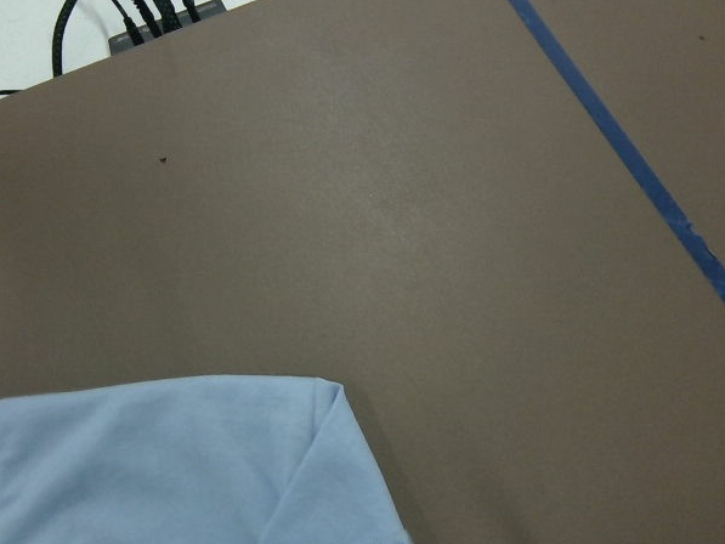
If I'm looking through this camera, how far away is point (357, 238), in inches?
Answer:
The z-distance from the camera to point (357, 238) is 11 inches.
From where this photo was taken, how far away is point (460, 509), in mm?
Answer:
Along the camera's viewing axis, point (460, 509) is 227 millimeters out.
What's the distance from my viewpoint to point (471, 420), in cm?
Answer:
The range from the camera to point (471, 420) is 24 centimeters.
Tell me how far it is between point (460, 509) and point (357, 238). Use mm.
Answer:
distance from point (460, 509) to point (357, 238) is roughly 129 millimeters
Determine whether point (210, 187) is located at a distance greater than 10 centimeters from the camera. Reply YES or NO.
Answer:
YES
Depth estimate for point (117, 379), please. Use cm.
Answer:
Point (117, 379) has a depth from the camera of 25 centimeters.
